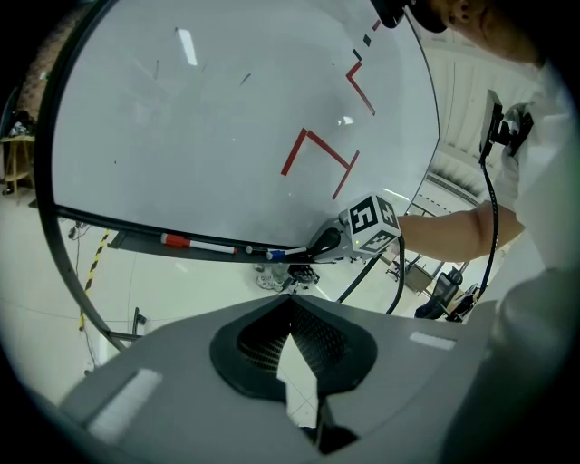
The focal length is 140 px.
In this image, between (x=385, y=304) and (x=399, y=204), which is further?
(x=385, y=304)

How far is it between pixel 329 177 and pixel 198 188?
0.23 m

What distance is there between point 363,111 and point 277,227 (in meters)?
0.30

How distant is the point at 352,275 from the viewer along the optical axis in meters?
2.44

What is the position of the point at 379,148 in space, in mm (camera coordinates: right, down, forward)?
(232, -213, 286)

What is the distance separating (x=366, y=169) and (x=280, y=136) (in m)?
0.25

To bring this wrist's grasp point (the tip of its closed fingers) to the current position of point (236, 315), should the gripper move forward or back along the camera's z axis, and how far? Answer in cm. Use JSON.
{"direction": "back", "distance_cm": 4.2}

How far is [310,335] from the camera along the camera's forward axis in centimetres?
7.4

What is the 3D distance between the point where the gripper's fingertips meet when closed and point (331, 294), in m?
2.07

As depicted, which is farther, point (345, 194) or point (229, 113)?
point (345, 194)

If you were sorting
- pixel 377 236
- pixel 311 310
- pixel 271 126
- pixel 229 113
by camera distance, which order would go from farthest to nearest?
pixel 377 236, pixel 271 126, pixel 229 113, pixel 311 310

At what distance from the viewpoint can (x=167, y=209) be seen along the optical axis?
15.1 cm

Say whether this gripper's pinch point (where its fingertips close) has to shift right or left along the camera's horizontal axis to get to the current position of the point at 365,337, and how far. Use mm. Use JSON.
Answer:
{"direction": "right", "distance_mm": 25}

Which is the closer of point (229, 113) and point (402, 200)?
point (229, 113)

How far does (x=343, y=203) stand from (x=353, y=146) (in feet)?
0.45

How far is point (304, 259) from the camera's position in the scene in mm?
317

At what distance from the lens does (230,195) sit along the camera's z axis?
0.621ft

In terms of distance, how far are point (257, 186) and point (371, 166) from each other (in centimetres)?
29.7

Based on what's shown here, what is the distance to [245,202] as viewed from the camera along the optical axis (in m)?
0.21

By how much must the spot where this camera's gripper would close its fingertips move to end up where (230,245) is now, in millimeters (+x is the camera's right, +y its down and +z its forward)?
(-110, -27, 114)

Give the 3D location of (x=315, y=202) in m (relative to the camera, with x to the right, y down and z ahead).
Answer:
(0.055, -0.058, 0.280)

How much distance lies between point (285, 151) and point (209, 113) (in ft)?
0.39

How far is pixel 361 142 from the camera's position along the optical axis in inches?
9.87

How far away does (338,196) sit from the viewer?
0.996ft

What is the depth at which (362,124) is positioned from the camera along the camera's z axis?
226 mm

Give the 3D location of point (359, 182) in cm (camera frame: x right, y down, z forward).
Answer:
(17.7, -12.1, 31.7)

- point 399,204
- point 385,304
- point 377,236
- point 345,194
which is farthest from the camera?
point 385,304
